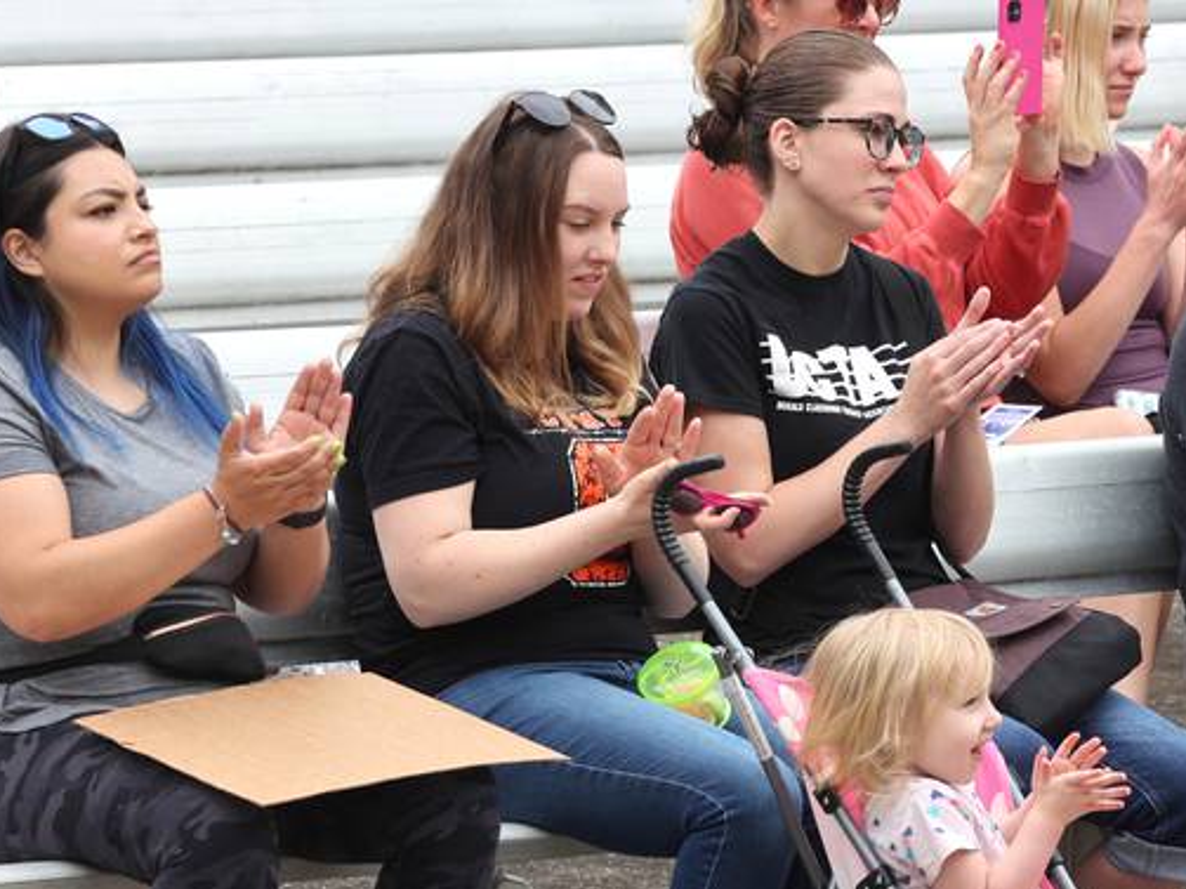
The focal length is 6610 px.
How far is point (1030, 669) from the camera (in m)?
9.617
